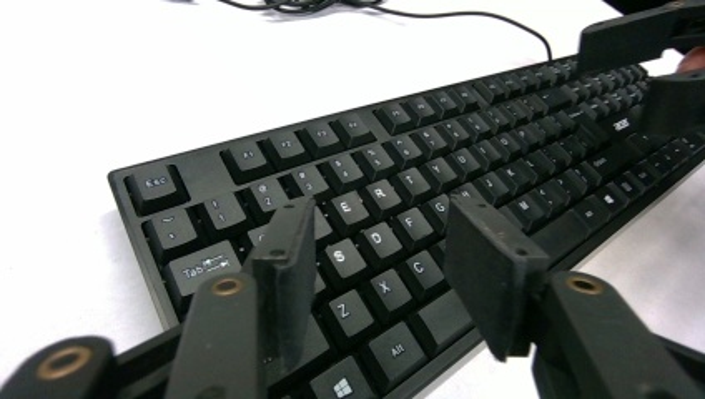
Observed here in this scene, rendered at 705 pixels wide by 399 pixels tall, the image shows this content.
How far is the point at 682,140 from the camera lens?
276mm

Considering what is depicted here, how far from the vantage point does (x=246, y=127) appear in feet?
0.641

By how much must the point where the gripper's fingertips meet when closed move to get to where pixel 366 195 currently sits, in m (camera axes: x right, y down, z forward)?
(-0.003, -0.009, 0.050)

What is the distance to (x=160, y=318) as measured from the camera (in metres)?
0.118

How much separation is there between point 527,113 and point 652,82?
10.3 centimetres

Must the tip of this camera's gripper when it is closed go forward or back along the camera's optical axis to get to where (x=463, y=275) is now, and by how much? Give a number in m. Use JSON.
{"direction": "back", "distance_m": 0.022}

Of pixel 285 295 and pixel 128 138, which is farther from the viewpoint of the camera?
pixel 128 138

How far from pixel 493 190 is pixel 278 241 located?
0.139m

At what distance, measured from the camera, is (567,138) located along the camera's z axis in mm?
231

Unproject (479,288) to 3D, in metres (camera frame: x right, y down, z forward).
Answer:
(0.029, 0.020, 0.083)

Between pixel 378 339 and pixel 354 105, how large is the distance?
0.148 m

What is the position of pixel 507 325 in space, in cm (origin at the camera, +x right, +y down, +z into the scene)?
(3.2, 2.5, 7.3)

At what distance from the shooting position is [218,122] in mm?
192

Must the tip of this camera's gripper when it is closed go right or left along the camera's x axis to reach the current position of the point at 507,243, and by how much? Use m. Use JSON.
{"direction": "right", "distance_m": 0.023}

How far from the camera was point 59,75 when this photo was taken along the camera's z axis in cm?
18.2

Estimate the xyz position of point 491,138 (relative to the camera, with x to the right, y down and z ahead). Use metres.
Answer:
(0.081, -0.036, 0.211)

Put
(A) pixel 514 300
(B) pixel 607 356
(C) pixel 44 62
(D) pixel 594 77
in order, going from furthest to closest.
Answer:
(D) pixel 594 77, (C) pixel 44 62, (A) pixel 514 300, (B) pixel 607 356

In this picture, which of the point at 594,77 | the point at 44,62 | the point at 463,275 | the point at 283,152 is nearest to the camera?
the point at 463,275

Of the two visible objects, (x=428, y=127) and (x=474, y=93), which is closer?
(x=428, y=127)

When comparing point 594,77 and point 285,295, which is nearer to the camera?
point 285,295

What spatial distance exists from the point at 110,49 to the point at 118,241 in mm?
125

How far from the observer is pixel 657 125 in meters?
0.137

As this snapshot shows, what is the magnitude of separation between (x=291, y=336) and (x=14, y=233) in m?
0.130

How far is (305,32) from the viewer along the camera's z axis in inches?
10.24

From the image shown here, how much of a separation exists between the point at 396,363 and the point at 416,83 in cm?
19.6

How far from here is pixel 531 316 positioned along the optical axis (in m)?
0.072

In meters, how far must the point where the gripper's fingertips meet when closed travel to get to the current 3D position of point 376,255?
0.037
